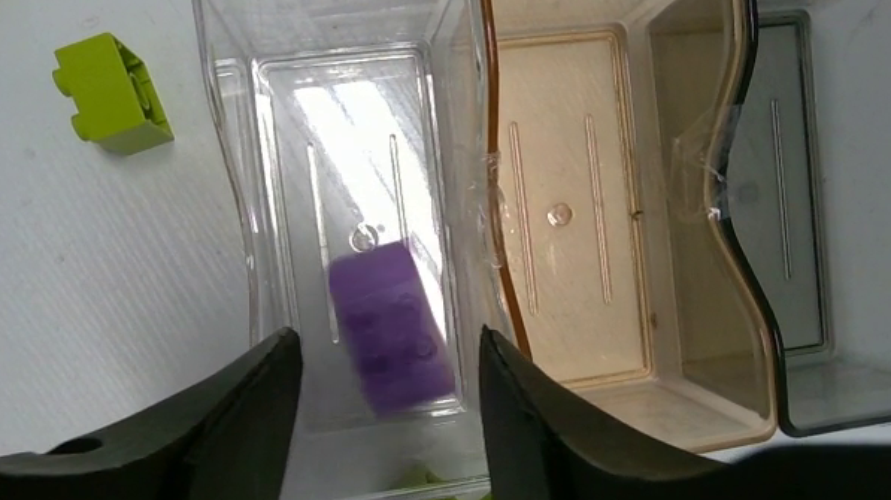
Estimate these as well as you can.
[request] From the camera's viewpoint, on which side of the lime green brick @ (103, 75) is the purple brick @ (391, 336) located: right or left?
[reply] right
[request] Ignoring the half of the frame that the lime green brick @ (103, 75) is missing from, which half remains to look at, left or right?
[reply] left
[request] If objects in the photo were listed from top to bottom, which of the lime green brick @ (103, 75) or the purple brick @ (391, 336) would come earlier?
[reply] the lime green brick
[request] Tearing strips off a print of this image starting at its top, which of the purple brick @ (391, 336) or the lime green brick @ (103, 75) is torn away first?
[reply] the lime green brick
